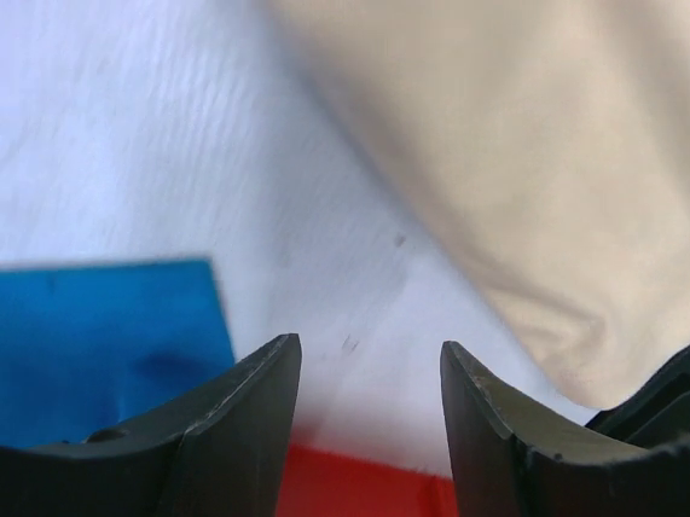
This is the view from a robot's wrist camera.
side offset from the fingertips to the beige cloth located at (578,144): right by 6.7 centimeters
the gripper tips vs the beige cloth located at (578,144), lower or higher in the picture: lower
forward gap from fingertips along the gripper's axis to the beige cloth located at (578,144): 5.4 centimeters
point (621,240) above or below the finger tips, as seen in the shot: above
